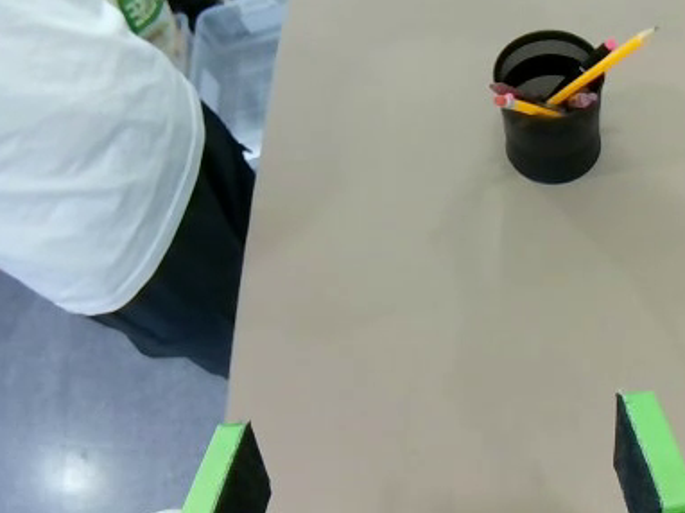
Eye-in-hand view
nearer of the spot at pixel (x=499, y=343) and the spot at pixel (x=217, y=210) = spot at pixel (x=499, y=343)
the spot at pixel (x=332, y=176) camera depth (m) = 0.588
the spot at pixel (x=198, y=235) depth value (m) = 0.807
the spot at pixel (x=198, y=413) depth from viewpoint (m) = 1.599
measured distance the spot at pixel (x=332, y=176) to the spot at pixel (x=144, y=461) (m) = 1.293
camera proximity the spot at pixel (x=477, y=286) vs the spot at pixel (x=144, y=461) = spot at pixel (x=477, y=286)
